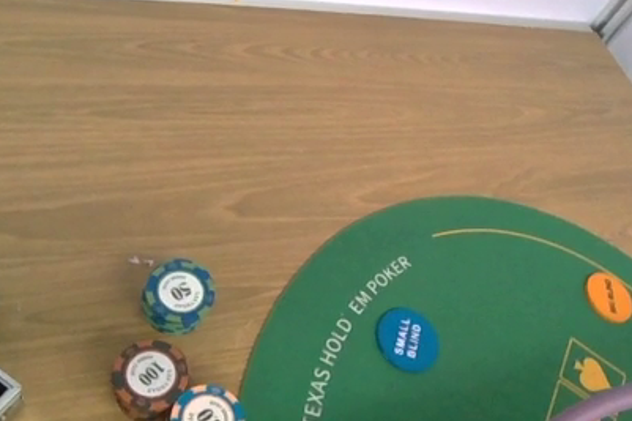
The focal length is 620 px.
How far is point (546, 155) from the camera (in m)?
0.630
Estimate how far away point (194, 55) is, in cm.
52.5
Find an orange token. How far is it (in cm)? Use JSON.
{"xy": [610, 300], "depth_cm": 54.9}
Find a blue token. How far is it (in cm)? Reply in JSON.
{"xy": [407, 336], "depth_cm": 44.9}
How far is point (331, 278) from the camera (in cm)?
45.6
